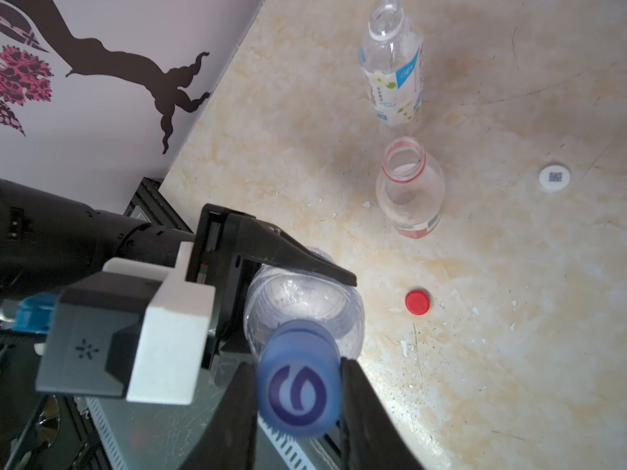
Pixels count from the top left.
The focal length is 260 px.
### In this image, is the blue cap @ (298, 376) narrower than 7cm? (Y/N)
Y.

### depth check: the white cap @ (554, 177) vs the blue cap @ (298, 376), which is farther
white cap

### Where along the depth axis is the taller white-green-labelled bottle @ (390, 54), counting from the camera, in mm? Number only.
255

